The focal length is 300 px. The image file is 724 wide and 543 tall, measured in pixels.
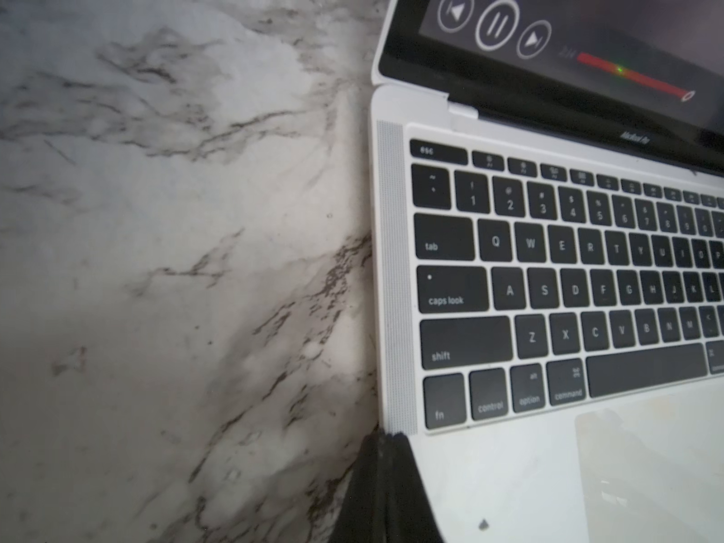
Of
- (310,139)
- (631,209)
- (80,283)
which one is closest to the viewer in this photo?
(80,283)

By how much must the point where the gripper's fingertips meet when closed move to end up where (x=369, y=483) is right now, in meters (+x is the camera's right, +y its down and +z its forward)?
(-0.005, -0.005, -0.023)

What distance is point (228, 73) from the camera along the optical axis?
10.9cm

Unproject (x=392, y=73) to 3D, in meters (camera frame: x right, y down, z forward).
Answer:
(0.011, -0.066, 0.109)

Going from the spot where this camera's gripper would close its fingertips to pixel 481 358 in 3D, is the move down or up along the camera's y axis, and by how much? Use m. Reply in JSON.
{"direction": "up", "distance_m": 0.022}

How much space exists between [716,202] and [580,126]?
0.131 meters

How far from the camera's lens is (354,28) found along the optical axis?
126mm

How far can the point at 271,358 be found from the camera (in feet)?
0.323

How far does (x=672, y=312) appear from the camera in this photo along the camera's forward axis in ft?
0.484

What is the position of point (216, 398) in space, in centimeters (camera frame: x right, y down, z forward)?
(-4.3, 3.5, 9.3)

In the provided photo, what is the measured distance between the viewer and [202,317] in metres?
0.095

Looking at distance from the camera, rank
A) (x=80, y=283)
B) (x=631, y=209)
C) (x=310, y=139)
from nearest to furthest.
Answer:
(x=80, y=283) → (x=310, y=139) → (x=631, y=209)

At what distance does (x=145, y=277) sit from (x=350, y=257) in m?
0.061

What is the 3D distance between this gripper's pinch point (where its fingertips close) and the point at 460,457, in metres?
0.031

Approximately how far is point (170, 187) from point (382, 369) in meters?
0.085

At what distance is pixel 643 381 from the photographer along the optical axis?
134mm

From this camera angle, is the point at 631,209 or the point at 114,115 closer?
the point at 114,115

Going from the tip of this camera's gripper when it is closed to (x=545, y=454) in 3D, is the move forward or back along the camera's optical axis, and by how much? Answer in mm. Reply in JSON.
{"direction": "forward", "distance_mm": 20}

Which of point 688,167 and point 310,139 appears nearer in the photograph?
point 310,139

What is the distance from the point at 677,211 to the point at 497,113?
0.130m

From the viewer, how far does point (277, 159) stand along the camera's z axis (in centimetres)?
10.9

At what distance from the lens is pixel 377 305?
103 millimetres

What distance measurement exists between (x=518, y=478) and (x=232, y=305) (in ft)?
0.386

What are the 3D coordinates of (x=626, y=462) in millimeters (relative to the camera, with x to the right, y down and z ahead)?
(118, 79, 126)

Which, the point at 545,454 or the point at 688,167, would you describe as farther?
the point at 688,167

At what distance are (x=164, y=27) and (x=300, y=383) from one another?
0.118 m

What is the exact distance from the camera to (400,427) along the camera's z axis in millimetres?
97
